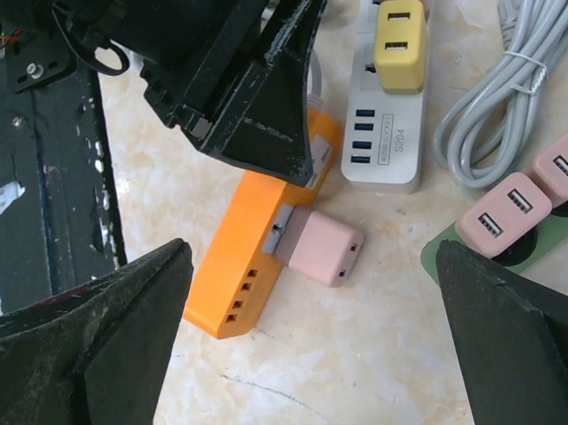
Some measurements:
Q: Picture-wise, is the yellow plug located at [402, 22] up or down from the orange socket strip?
(A) down
(B) up
A: B
Q: Where is the yellow plug relative to the orange socket strip in the image, left or right?
(A) left
(B) right
A: B
Q: Would the fingertips stop short of the yellow plug with the gripper advancing 30 cm?
(A) No
(B) Yes
A: A
